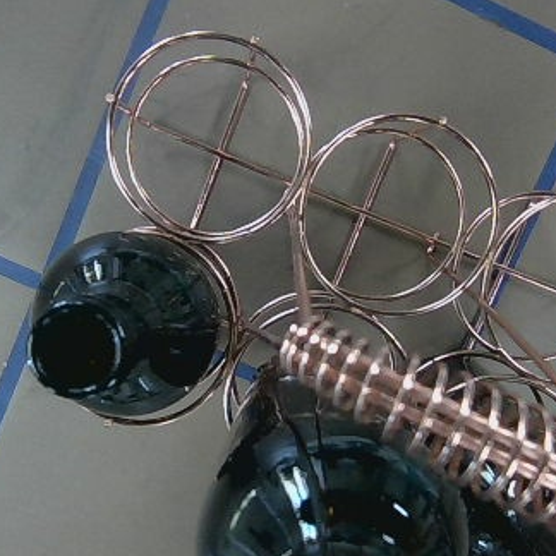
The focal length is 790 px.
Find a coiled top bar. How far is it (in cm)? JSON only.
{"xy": [505, 429], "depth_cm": 15.7}
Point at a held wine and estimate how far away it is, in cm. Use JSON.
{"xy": [333, 541], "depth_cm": 17.1}
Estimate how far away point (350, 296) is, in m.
0.455
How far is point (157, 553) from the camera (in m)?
0.487
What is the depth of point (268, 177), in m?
0.446
